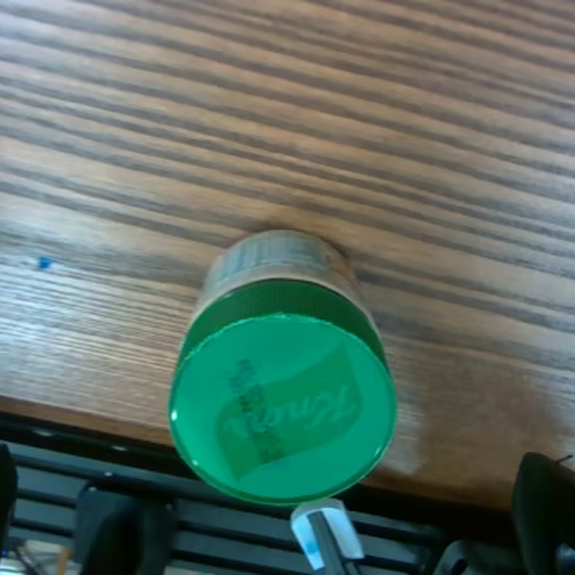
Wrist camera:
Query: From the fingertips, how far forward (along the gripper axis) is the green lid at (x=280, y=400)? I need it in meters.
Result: 0.048
